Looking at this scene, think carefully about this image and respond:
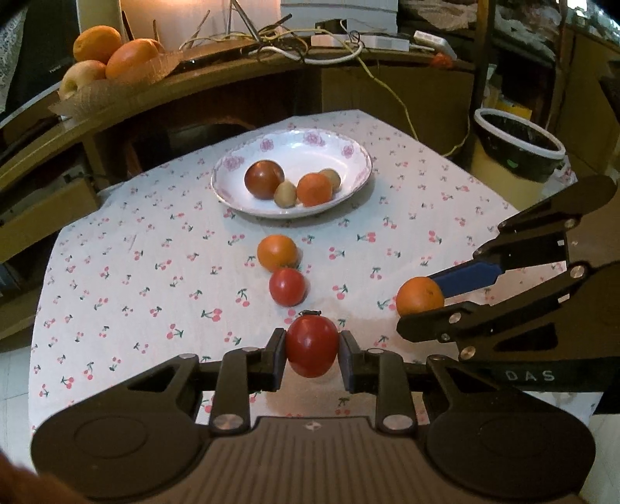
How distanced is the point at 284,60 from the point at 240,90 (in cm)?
12.9

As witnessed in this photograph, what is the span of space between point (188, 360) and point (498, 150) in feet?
2.294

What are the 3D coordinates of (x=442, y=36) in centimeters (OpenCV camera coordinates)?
(36.6, -65.0, 54.6)

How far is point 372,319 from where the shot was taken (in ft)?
0.709

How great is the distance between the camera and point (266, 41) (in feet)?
1.507

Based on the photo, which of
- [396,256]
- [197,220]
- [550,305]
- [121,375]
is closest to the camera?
[550,305]

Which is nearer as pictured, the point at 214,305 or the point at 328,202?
the point at 214,305

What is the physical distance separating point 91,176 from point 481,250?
1.708 feet

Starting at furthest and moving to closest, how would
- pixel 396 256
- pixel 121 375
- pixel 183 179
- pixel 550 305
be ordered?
pixel 183 179 > pixel 396 256 > pixel 121 375 > pixel 550 305

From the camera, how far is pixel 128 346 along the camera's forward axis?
0.203 metres

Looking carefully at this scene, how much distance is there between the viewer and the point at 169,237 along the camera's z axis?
28.9 cm

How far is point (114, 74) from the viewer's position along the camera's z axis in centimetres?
26.0

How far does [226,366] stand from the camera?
0.296 feet

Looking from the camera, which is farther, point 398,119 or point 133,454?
point 398,119

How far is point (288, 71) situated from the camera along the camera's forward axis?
0.477m

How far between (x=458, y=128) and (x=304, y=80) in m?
0.428

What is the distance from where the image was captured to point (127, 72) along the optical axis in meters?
0.256

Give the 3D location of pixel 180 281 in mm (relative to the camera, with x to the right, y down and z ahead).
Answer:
(-122, 12, 249)

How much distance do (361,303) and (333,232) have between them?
0.085 m

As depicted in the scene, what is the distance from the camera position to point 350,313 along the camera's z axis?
221mm

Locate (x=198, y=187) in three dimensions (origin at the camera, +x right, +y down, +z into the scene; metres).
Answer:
(-0.148, -0.106, 0.348)

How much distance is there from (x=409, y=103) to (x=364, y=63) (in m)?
0.139
